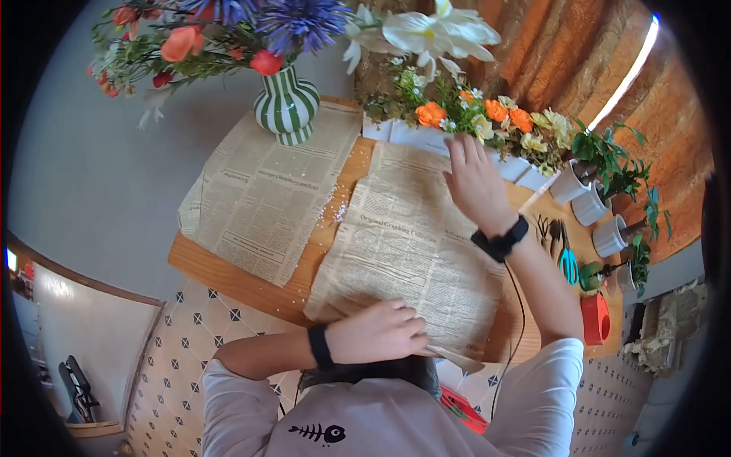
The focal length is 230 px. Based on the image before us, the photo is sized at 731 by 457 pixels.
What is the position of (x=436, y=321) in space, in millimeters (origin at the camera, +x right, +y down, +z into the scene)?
(128, 166, 389)

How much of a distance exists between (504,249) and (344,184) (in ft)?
1.104

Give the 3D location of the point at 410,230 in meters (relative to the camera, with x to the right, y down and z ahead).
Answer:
(0.088, 0.000, 0.452)

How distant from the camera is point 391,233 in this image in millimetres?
447

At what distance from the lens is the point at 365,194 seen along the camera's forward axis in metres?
0.455

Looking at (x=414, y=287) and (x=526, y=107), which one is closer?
(x=414, y=287)

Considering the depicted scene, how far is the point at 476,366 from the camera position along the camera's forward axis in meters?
0.331

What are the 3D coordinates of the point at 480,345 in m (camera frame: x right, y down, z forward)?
(0.221, 0.222, 0.369)

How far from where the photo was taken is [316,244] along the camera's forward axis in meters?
0.438

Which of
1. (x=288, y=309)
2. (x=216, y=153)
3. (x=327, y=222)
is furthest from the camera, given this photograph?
(x=216, y=153)

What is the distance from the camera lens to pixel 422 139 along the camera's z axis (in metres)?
0.491

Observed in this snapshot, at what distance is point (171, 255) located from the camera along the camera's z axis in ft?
1.376

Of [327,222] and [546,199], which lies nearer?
[327,222]

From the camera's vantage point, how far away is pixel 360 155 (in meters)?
0.523

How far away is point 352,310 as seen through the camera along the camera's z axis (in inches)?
15.81

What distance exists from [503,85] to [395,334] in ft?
3.721

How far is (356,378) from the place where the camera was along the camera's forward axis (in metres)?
0.477

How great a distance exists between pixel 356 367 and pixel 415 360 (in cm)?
14.3

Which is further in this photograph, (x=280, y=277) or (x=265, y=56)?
(x=280, y=277)

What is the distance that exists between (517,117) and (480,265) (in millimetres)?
331

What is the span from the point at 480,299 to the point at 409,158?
341mm

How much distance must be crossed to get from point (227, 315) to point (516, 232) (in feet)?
4.485

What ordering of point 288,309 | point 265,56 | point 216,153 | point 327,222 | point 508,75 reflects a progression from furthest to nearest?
point 508,75 → point 216,153 → point 327,222 → point 288,309 → point 265,56
